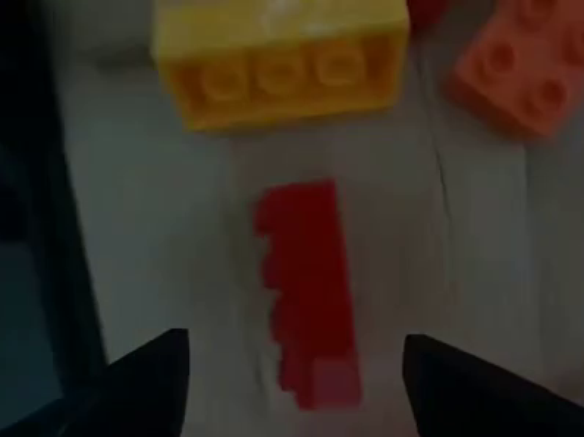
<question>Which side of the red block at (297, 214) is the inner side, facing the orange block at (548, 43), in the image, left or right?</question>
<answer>Right</answer>
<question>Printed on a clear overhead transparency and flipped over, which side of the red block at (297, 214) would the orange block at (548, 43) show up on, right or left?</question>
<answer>Left</answer>
